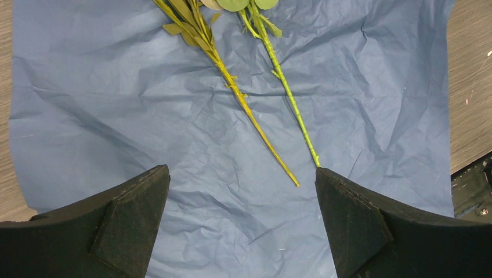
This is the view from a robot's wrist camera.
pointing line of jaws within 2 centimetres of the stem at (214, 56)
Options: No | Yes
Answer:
No
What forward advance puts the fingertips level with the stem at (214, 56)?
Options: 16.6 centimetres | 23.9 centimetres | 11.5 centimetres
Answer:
16.6 centimetres
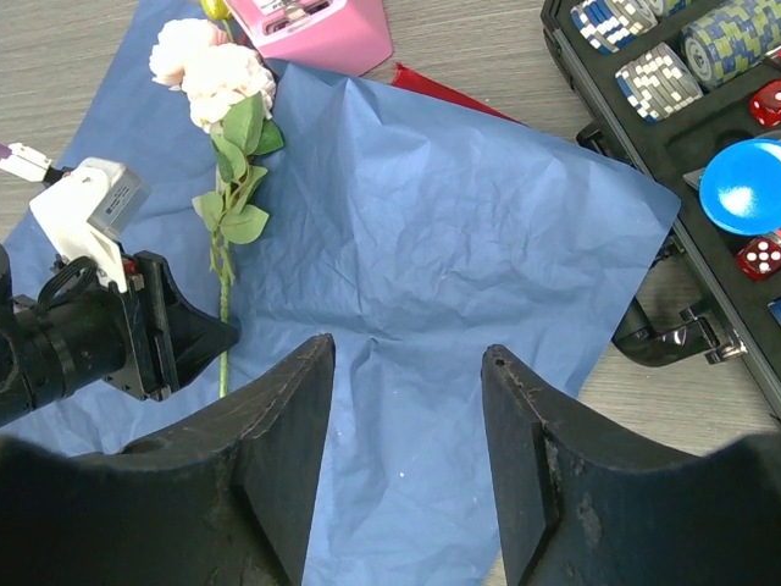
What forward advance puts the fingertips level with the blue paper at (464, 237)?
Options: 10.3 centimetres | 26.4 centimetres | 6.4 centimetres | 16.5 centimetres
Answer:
16.5 centimetres
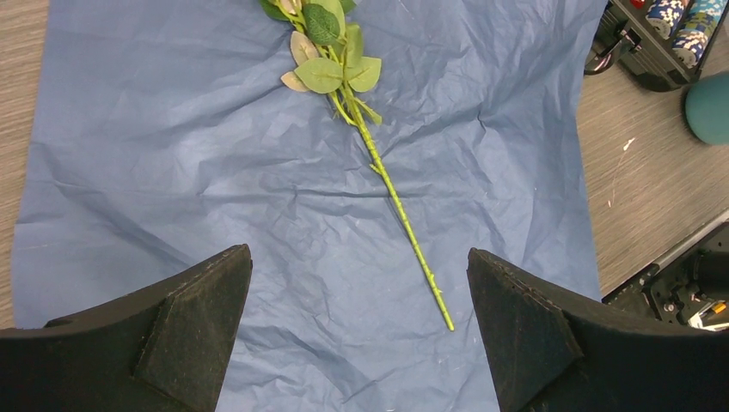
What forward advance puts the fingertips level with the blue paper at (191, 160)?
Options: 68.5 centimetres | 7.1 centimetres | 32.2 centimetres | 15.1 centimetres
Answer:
15.1 centimetres
